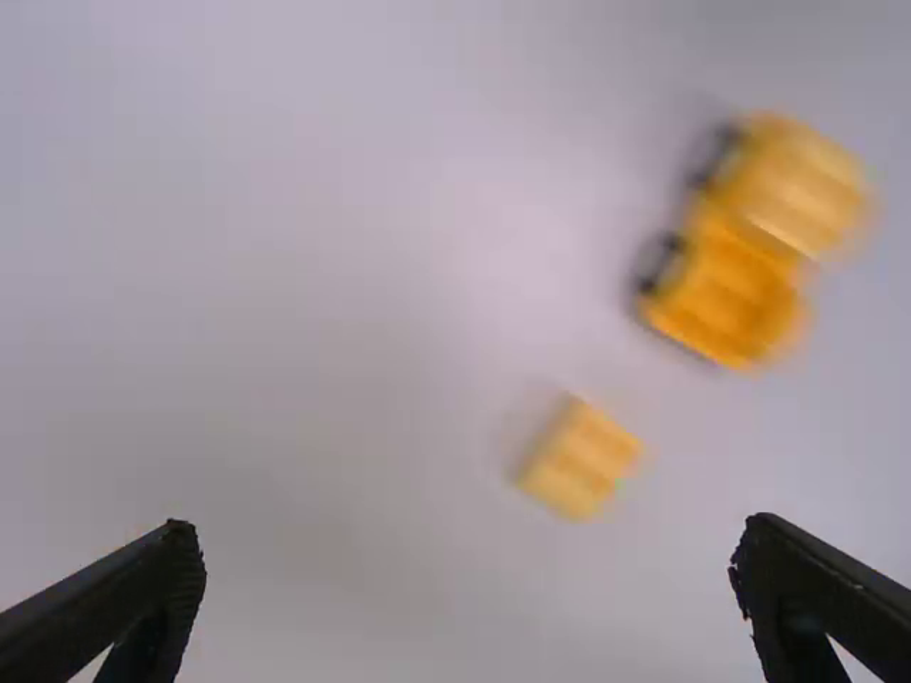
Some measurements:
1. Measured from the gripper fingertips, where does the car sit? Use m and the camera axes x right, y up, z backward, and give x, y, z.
(0.114, 0.075, -0.121)
